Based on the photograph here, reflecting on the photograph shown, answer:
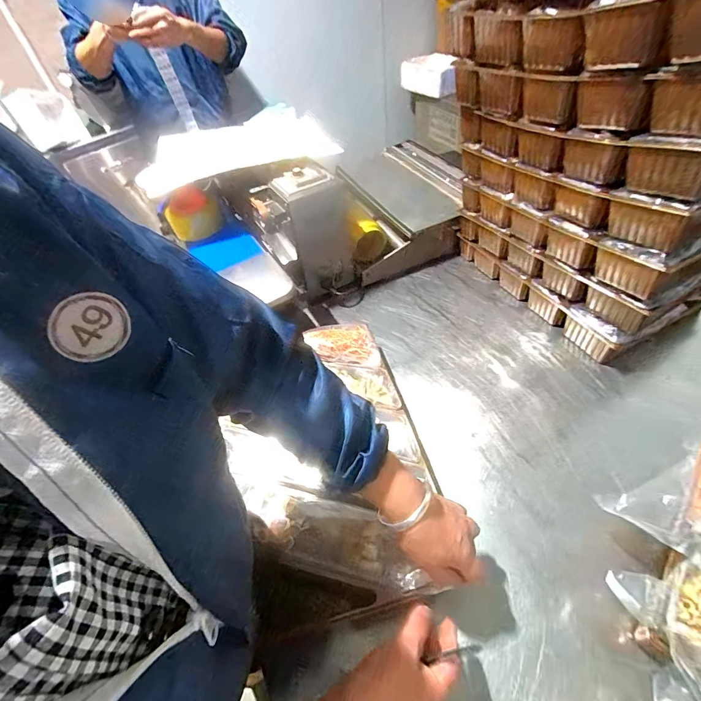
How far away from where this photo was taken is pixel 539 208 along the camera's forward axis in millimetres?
700

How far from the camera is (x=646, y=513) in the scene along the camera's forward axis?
0.455m

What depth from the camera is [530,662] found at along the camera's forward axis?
1.444ft

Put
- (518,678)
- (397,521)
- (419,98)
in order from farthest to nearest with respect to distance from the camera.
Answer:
(419,98)
(518,678)
(397,521)

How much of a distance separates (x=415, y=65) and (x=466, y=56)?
160.0cm

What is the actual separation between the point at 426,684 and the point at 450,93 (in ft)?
7.072

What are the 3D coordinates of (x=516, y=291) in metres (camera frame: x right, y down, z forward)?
(0.380, -0.135, 0.840)

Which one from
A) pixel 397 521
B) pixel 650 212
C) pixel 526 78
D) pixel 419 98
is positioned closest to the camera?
pixel 397 521

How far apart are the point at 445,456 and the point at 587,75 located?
1.968ft

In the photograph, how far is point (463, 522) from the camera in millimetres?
416

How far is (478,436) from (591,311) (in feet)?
1.086

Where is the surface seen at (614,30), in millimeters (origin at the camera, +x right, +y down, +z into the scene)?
(354, -430, 492)

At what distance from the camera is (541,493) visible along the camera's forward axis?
1.831 feet

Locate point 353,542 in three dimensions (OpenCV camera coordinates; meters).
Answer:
(0.003, 0.236, 0.450)

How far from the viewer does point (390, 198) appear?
119.2 centimetres

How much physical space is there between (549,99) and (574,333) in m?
0.421

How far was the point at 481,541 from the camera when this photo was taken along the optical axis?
20.78 inches

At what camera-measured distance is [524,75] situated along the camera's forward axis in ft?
1.938

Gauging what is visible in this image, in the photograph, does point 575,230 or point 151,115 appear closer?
point 575,230

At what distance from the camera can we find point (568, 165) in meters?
0.631

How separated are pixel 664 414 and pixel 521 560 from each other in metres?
0.357

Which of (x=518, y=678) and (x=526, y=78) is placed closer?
(x=518, y=678)

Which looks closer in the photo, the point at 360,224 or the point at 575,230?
the point at 575,230
